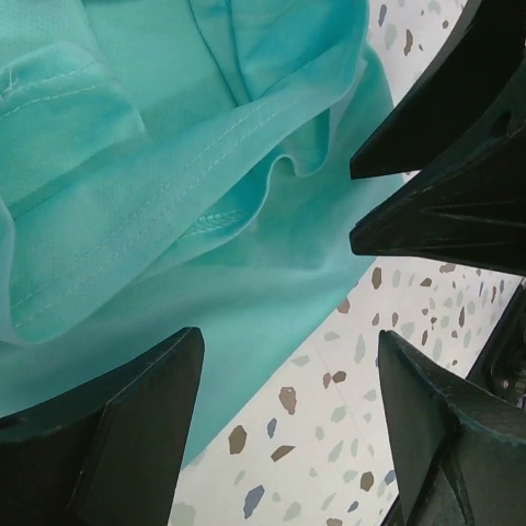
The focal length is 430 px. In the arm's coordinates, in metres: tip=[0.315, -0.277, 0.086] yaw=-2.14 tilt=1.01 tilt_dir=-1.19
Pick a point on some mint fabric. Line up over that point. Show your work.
Mint fabric: at (156, 148)
Where the gripper would land: (211, 315)
Offset right in the picture ~ -0.026 m
Offset up in the picture ~ 0.067 m
Picture right, in the arm's axes = (cos(yaw), sin(yaw)) = (cos(-2.14), sin(-2.14)) = (-0.539, -0.842)
Picture up, in the arm's axes = (-sin(yaw), cos(yaw)) = (0.842, -0.539)
Move = offset right * picture right + offset up * picture up = -0.026 * (-0.539, -0.842) + 0.067 * (0.842, -0.539) = (0.070, -0.014) m
Goal = tip + move = (0.315, -0.277) + (0.070, -0.014) = (0.385, -0.291) m
Distance to move = sqrt(0.070**2 + (-0.014)**2) = 0.071 m
Lined up before moving (within 0.02 m)? 0.071 >= 0.02, so no
